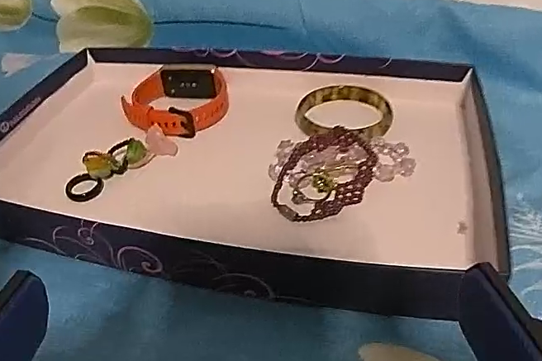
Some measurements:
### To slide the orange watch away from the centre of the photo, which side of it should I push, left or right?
Right.

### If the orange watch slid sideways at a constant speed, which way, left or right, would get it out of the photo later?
Right.

